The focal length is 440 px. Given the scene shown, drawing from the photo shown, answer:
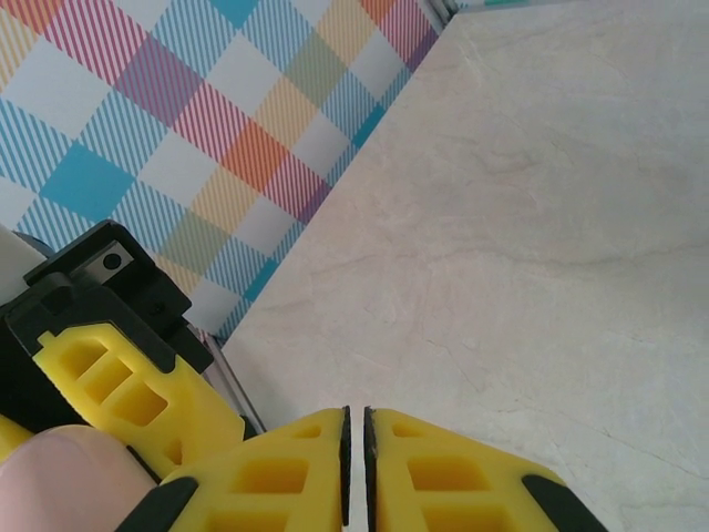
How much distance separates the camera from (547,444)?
0.358 meters

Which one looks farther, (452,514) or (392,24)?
(392,24)

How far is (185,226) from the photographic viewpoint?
0.695 m

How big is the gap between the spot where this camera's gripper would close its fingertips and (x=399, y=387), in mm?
401

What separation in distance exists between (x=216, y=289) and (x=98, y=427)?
26.71 inches

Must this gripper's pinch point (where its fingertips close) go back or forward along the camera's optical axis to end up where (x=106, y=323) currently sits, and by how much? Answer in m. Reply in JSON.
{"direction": "forward", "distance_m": 0.027}

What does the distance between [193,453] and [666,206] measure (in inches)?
16.96

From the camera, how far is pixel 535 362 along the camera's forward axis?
0.395 meters

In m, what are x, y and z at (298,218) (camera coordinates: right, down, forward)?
(-0.093, -0.089, 0.801)

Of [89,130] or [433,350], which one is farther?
[89,130]

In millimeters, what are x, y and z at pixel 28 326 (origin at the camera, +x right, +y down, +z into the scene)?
(-89, 16, 119)

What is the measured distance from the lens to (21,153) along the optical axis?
0.547 m

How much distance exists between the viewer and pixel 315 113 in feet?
2.438

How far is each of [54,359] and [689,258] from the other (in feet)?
1.411

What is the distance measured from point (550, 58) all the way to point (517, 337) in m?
0.374

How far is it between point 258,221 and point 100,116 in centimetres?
28.1

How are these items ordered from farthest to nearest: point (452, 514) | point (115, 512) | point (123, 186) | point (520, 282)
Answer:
point (123, 186), point (520, 282), point (115, 512), point (452, 514)

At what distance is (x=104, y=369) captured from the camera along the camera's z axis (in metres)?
0.112

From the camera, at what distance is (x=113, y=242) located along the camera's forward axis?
15.1 centimetres

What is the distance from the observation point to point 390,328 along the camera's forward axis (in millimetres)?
524

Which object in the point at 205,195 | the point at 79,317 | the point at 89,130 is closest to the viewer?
the point at 79,317

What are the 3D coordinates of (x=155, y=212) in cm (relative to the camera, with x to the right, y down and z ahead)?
(-29.6, -8.4, 66.2)

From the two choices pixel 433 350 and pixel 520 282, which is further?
pixel 433 350

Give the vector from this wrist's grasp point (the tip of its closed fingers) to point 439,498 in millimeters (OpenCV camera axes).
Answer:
(10, -5, -36)

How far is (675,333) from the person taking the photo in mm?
336

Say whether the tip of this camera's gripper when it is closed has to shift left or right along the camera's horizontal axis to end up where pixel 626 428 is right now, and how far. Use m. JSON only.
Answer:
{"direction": "right", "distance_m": 0.210}

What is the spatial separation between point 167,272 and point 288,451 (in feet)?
2.290
